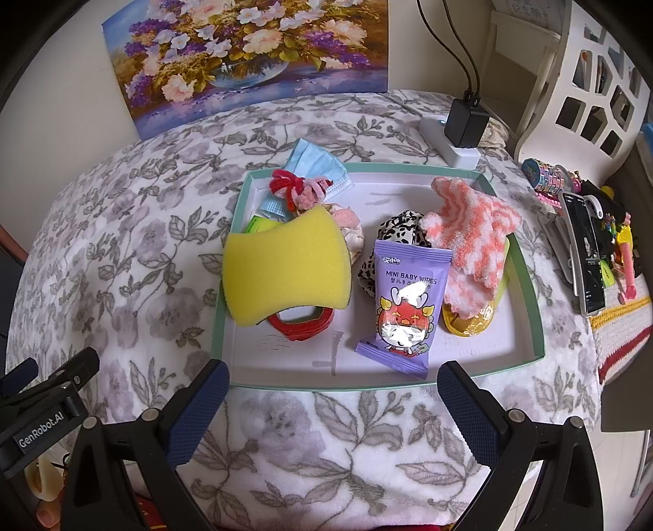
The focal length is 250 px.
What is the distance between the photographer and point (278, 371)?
0.198m

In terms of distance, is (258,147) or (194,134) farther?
(194,134)

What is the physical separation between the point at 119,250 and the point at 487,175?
0.548m

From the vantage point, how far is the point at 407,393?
18.6 centimetres

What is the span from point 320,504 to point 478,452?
0.158 m

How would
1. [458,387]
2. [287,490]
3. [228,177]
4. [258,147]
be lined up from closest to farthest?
[458,387]
[287,490]
[228,177]
[258,147]

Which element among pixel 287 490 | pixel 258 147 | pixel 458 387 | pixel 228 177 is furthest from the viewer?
pixel 258 147

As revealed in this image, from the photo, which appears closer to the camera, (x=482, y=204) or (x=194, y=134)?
(x=482, y=204)

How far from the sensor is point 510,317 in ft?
0.667

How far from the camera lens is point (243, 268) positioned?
17.6 cm

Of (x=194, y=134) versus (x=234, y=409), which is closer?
(x=234, y=409)

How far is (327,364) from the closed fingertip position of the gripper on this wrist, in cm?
7.5

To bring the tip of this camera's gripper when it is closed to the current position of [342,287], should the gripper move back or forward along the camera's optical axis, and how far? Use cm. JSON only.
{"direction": "forward", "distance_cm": 3.3}

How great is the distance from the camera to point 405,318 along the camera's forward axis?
17.8 centimetres

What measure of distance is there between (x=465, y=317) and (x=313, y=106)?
431 millimetres

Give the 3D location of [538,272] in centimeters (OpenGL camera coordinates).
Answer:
(24.8, 1.8, -22.4)

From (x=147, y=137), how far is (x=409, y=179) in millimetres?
599

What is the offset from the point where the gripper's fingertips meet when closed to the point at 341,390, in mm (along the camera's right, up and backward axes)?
(6, -34, -34)

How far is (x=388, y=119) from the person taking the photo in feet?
1.083

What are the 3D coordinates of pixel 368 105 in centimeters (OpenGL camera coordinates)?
(7.0, 33.6, -37.0)

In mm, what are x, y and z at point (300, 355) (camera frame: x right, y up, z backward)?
(-26, -56, -203)

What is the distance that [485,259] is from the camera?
167 millimetres

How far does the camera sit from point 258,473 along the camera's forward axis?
0.161m

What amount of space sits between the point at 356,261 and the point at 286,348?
0.333 ft

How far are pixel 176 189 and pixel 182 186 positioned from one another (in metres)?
0.011

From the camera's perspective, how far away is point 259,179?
0.882 ft

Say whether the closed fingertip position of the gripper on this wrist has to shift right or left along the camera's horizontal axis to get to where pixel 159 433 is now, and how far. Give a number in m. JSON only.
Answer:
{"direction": "left", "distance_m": 0.055}
